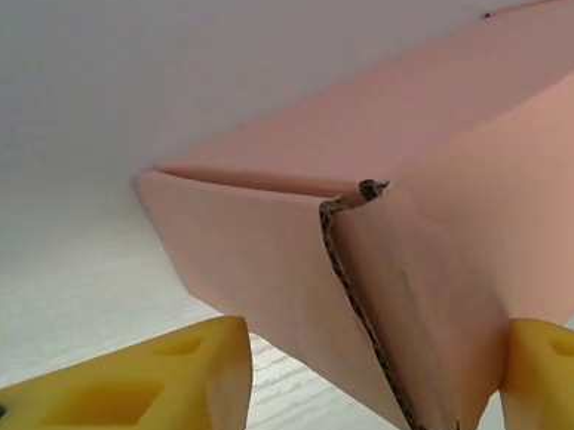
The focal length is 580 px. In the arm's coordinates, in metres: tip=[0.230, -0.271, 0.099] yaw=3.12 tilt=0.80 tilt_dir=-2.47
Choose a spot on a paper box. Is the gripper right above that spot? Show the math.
Paper box: at (464, 187)
Spot straight below the gripper: (385, 347)
Error right in the picture: about 0.005 m
Error up in the picture: about 0.026 m
Picture right, in the arm's axes = (cos(yaw), sin(yaw)) = (cos(3.12), sin(3.12)) = (-1.000, 0.022)
Picture up, in the arm's axes = (-sin(yaw), cos(yaw)) = (-0.022, -1.000)
Move = error right * picture right + error up * picture up = 0.005 * (-1.000, 0.022) + 0.026 * (-0.022, -1.000) = (-0.006, -0.026) m
Goal = tip + move = (0.230, -0.271) + (-0.006, -0.026) = (0.224, -0.297) m
Distance to move = sqrt((-0.006)^2 + (-0.026)^2) = 0.027 m
Lined up (within 0.02 m)? 0.027 >= 0.02, so no
